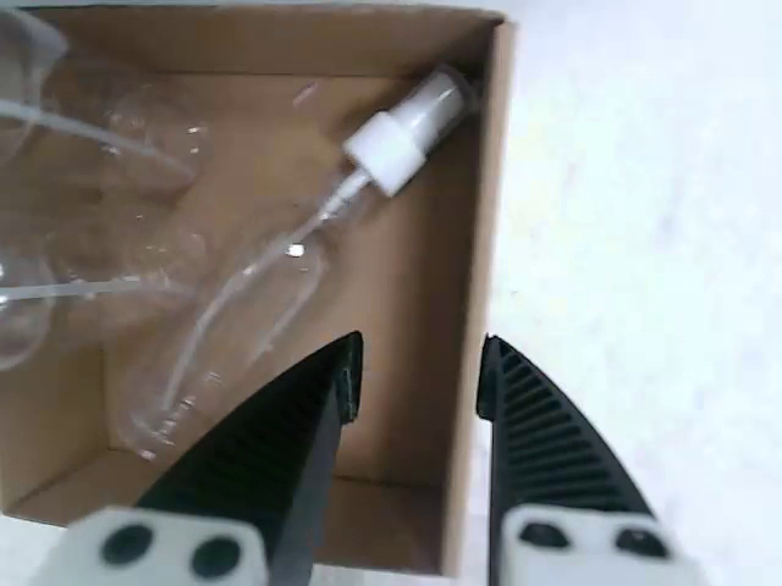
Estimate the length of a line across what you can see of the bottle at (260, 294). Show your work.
Physical span: about 20.1 cm
Edge pixels: (132, 448), (451, 68)
Span in the image = sqrt((451 - 132)^2 + (448 - 68)^2) = 496 px
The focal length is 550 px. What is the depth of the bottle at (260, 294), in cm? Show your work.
Depth = focal length * physical span / span in the image = 550 * 20.1 / 496 = 22.3 cm
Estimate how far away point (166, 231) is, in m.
0.226
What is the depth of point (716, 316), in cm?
19.2
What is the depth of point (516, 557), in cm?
7.3
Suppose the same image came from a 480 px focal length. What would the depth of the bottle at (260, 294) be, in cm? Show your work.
Depth = focal length * physical span / span in the image = 480 * 20.1 / 496 = 19.5 cm
